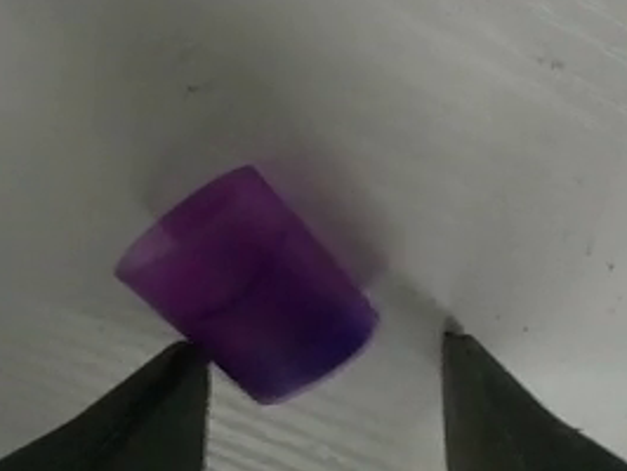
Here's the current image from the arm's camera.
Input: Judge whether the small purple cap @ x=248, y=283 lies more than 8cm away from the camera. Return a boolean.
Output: True
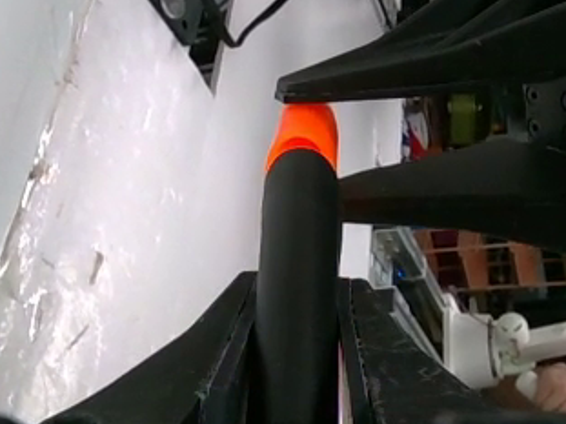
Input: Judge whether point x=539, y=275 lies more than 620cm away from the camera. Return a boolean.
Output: False
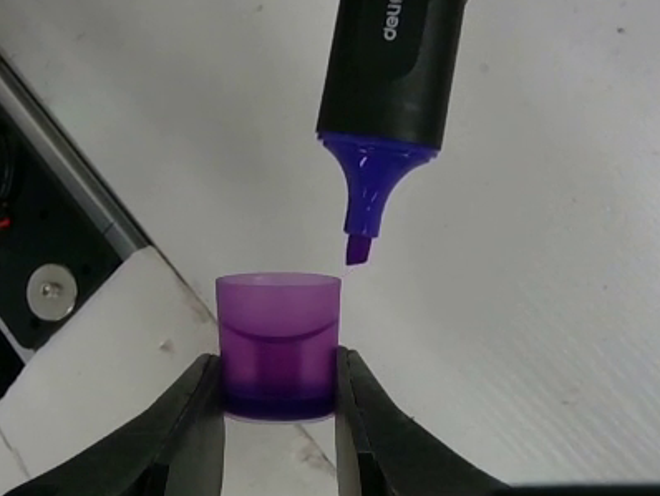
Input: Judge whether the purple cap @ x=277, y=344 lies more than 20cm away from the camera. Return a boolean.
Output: False
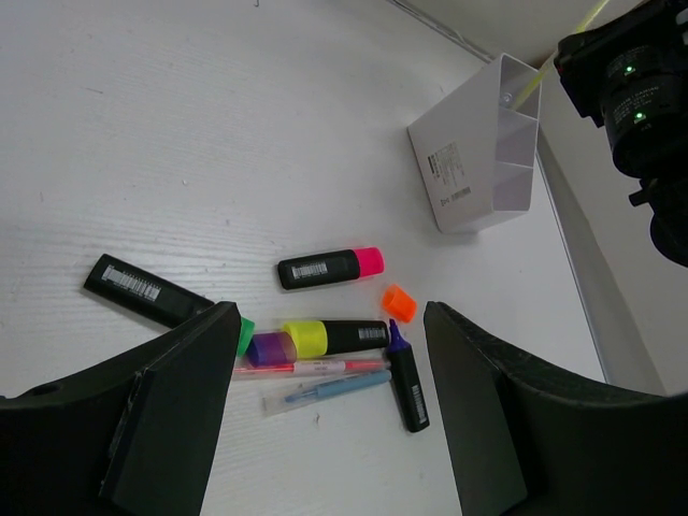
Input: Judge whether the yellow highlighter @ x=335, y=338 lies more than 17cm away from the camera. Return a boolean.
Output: True
